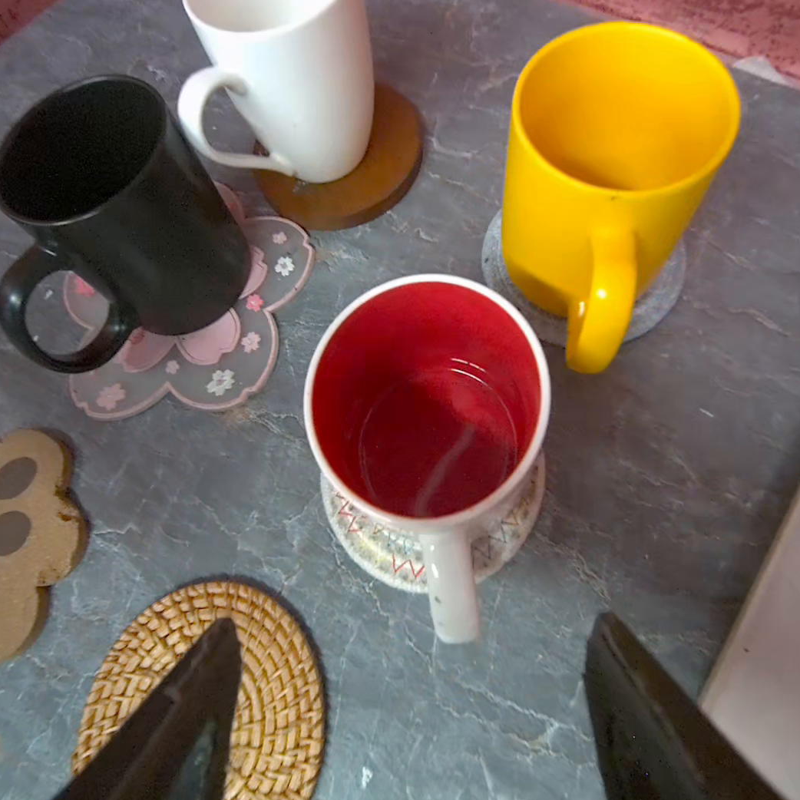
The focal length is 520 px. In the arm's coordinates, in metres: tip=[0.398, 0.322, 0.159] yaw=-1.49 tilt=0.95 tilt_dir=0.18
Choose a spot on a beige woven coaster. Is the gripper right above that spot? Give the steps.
Beige woven coaster: at (508, 539)
Going straight down, the gripper lands at: (444, 642)
Offset right in the picture ≈ 0.030 m
Offset up in the picture ≈ 0.038 m
Picture right, in the arm's axes = (cos(yaw), sin(yaw)) = (cos(-1.49), sin(-1.49)) = (0.081, -0.997)
Picture up, in the arm's axes = (-sin(yaw), cos(yaw)) = (0.997, 0.081)
Move = offset right × picture right + offset up × picture up = 0.030 × (0.081, -0.997) + 0.038 × (0.997, 0.081) = (0.040, -0.027) m
Target = tip + move = (0.398, 0.322) + (0.040, -0.027) = (0.438, 0.295) m
Length of the move = √(0.040² + (-0.027)²) = 0.048 m
Lined up (within 0.02 m)? 0.048 ≥ 0.02, so no
